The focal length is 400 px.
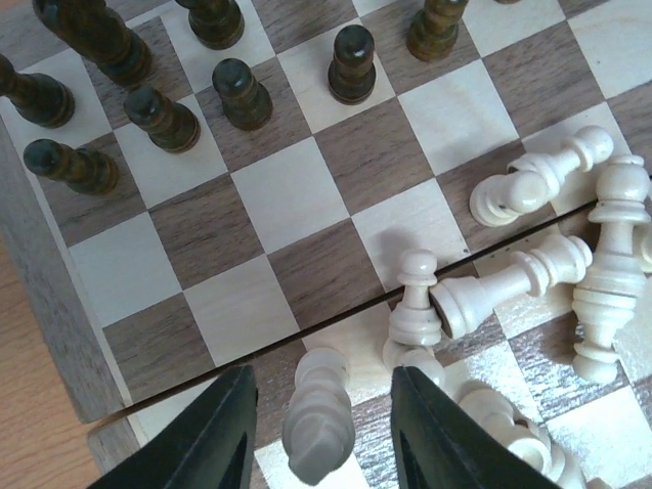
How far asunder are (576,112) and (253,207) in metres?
0.111

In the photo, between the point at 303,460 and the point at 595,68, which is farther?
the point at 595,68

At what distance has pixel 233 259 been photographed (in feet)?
0.436

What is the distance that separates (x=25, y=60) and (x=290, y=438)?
15.1 centimetres

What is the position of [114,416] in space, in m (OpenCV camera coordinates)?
(-0.073, 0.059, 0.135)

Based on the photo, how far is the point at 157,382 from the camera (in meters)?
0.133

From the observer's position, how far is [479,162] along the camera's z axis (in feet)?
0.431

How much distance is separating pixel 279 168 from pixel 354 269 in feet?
0.137

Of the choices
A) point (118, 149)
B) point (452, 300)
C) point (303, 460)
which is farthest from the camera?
point (118, 149)

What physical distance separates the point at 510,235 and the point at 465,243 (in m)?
0.015

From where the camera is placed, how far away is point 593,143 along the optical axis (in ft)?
0.382

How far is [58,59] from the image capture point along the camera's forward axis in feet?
0.446

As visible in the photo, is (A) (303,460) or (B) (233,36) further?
(B) (233,36)

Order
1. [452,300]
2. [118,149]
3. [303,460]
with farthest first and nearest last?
[118,149] > [452,300] > [303,460]

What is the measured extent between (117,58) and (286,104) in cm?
5.4

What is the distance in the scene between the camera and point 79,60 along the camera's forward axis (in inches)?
5.34

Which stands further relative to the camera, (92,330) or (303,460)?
(92,330)

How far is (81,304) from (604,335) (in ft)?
0.546

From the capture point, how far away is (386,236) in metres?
0.132

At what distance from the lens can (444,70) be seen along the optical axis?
132 mm

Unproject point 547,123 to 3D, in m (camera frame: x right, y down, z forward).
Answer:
(0.073, -0.040, 0.131)

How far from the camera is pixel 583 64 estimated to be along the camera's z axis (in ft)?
0.430

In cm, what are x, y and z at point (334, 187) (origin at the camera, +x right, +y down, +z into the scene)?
(0.3, -1.9, 13.2)
